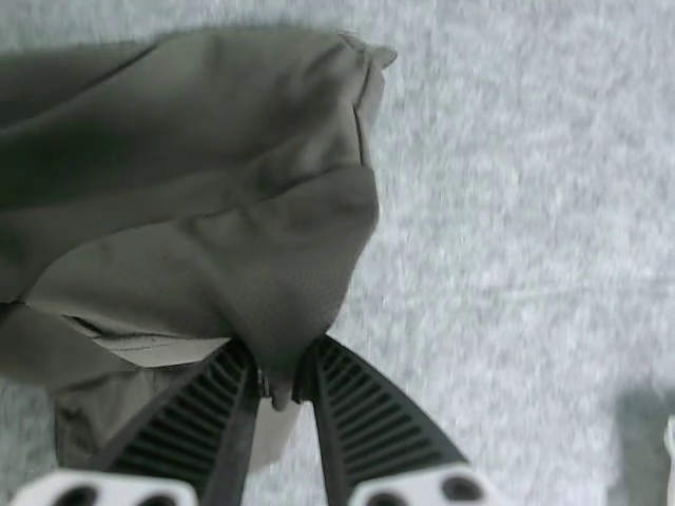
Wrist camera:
Tell me how far into the scene the spot at pixel (381,200) sits, measured from the camera.
A. 237 millimeters B. 130 millimeters
A
Report the depth value at the spot at pixel (669,455).
A. 549 millimeters B. 257 millimeters
B
how far away is the spot at pixel (622,380) from the camera in this shot
A. 130 millimeters B. 251 millimeters
B
What distance is the spot at pixel (658,208) from the camera at?
A. 238 millimeters B. 781 millimeters C. 432 millimeters
A
